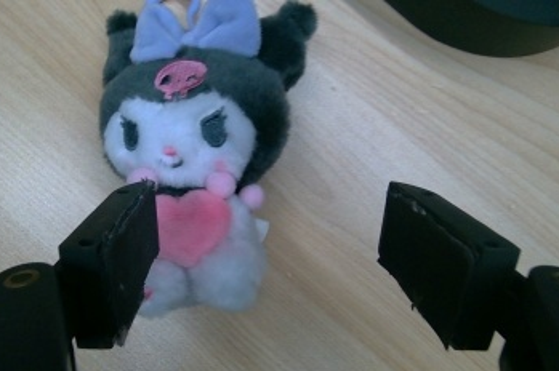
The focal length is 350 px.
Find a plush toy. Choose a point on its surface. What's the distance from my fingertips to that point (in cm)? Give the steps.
Where the fingertips would meet: at (268, 212), depth ≈ 11.2 cm
Plush toy: at (201, 75), depth ≈ 12.1 cm
Forward = object depth - fingertip depth = 12.1 - 11.2 = 0.9 cm
Right of the fingertips ≈ -2.3 cm
Down from the fingertips ≈ -4.7 cm
Total distance = √(forward² + right² + down²) = √(0.9² + (-2.3)² + (-4.7)²) = 5.3 cm
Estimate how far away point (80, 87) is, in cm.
16.3
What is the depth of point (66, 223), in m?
0.158
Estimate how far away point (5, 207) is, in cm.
15.7
